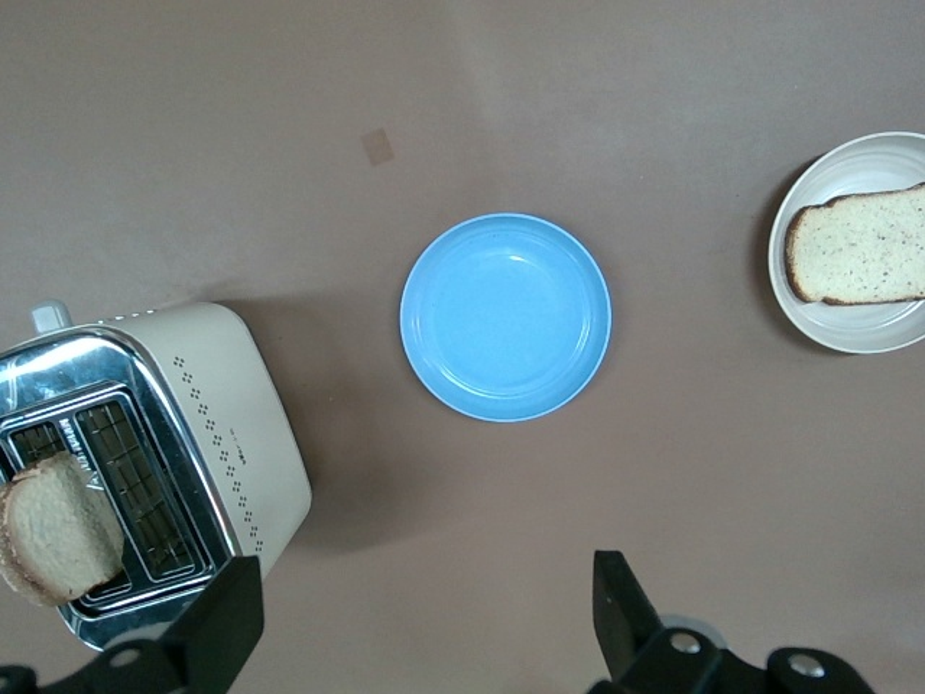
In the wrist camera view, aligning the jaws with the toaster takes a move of 20.3 cm left and 1.1 cm up.
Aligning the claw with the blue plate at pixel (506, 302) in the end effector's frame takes 4.8 cm right and 7.7 cm up.
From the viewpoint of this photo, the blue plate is 54.1 cm away.
